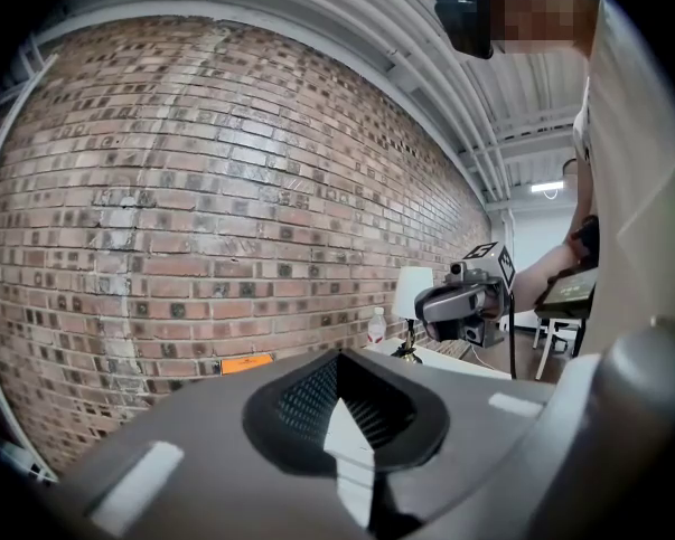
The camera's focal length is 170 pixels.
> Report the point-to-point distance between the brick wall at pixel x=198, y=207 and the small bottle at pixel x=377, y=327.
0.657 meters
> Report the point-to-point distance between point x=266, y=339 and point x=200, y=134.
0.679 meters
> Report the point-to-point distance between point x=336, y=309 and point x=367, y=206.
0.462 meters
